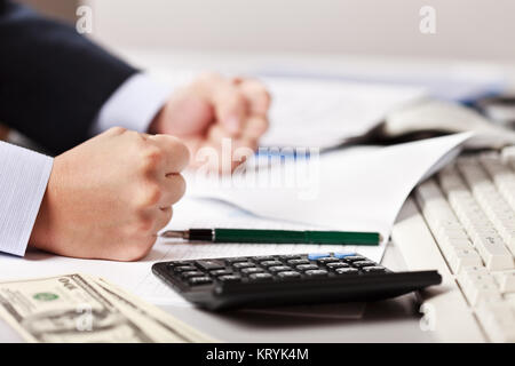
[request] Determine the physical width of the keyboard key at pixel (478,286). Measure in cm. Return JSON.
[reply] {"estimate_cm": 1.9}
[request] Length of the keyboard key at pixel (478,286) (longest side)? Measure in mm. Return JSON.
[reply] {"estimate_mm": 28}
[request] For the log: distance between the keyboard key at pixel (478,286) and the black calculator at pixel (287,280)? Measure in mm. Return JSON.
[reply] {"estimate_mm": 109}
